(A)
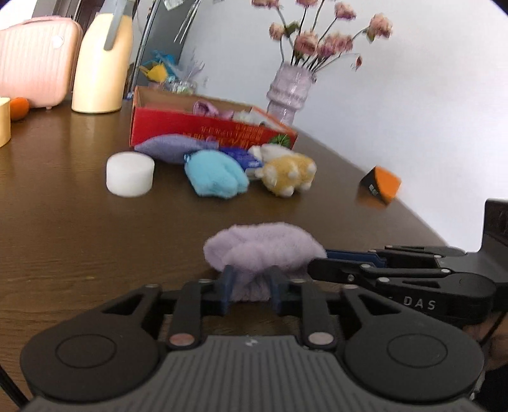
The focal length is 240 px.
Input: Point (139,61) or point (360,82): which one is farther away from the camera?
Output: Point (139,61)
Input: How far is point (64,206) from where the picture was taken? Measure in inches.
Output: 7.7 inches
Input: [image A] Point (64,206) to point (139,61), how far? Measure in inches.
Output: 121.2 inches
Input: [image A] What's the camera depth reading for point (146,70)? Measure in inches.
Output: 88.6 inches
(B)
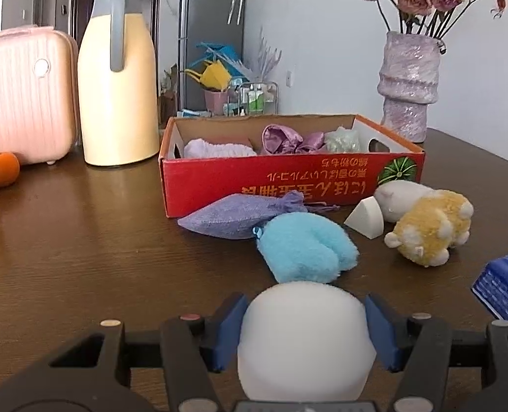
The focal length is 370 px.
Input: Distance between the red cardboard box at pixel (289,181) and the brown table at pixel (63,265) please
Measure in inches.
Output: 10.4 inches
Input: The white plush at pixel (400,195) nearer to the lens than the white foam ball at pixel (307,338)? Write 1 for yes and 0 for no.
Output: 0
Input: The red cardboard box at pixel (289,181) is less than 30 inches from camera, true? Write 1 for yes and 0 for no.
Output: 1
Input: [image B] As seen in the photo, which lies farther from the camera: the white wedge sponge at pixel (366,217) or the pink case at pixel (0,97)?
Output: The pink case
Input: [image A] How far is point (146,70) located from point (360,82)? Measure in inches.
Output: 100.7 inches
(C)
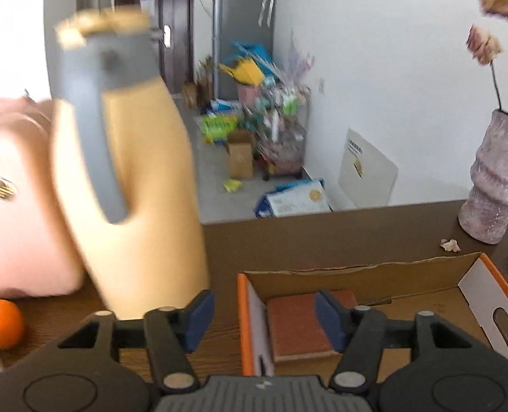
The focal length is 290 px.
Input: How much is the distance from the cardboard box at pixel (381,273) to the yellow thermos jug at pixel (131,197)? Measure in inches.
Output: 10.9 inches
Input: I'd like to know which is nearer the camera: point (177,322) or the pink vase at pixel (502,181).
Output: Point (177,322)
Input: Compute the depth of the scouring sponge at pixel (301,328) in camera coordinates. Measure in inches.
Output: 10.8 inches
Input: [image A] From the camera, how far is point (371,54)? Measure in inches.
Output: 25.4 inches
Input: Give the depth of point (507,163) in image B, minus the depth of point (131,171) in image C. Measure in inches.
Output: 18.2 inches
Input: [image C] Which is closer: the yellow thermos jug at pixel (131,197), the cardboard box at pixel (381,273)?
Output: The yellow thermos jug
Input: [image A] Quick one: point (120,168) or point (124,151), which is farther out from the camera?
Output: Point (124,151)
